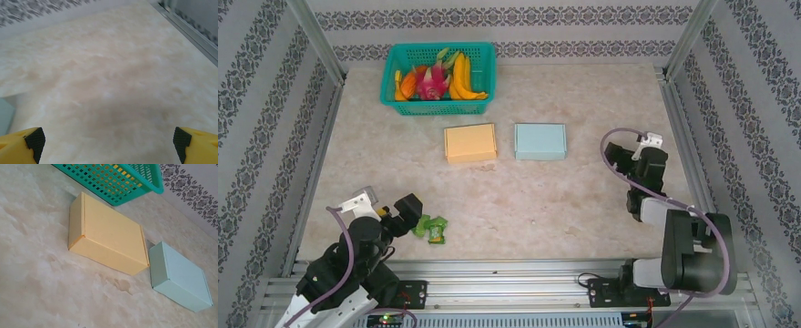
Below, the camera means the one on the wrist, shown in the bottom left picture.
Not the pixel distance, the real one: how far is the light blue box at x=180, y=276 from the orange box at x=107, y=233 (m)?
Around 0.199 m, point to point.

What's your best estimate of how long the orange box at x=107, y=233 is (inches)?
close to 6.3 in

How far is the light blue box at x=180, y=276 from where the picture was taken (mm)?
The camera is 456 mm from the light blue box at x=180, y=276.

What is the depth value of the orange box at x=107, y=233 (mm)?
Roughly 372 mm from the viewpoint.

